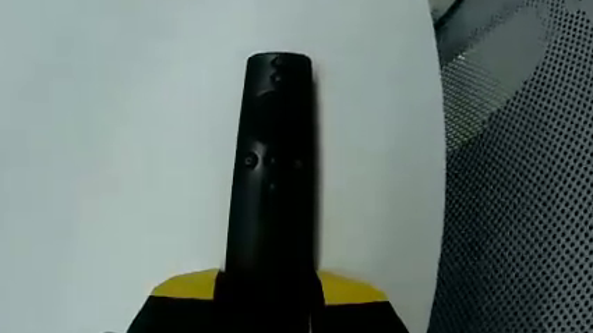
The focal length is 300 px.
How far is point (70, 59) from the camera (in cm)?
19.1
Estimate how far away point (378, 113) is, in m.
0.16
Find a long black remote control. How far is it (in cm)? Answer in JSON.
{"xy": [265, 283], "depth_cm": 10.2}
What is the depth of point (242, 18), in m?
0.20
